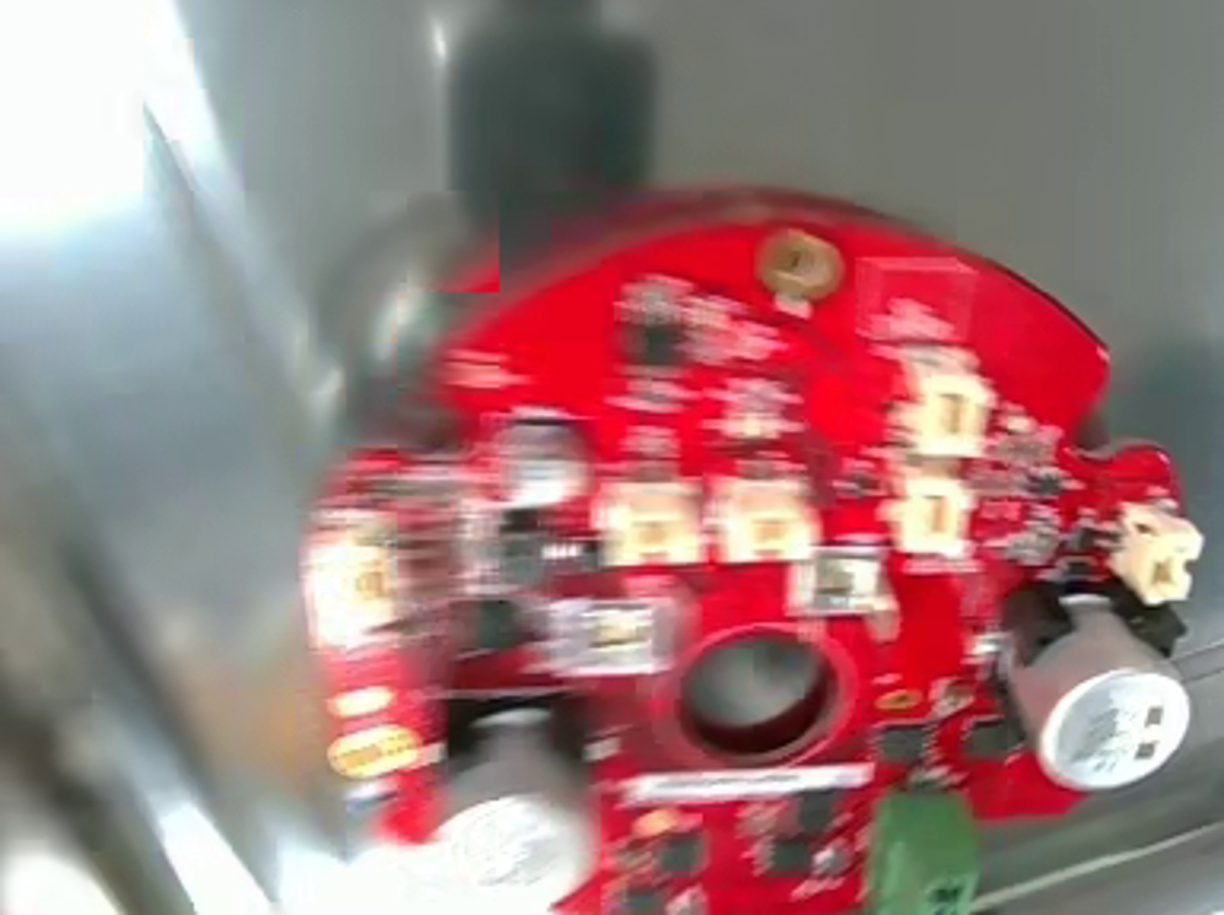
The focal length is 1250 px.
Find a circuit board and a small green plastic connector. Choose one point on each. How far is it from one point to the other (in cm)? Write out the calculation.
Circuit board: at (767, 528), depth: about 12.5 cm
Small green plastic connector: at (926, 862), depth: about 14.5 cm
Gap across the image: about 4.3 cm
Depth gap = 14.5 - 12.5 = 2.0 cm
Total distance = sqrt(gap across the image^2 + depth gap^2) = sqrt(4.3^2 + 2.0^2) = 4.7 cm
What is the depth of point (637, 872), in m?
0.150
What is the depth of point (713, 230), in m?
0.112
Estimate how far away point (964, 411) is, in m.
0.123
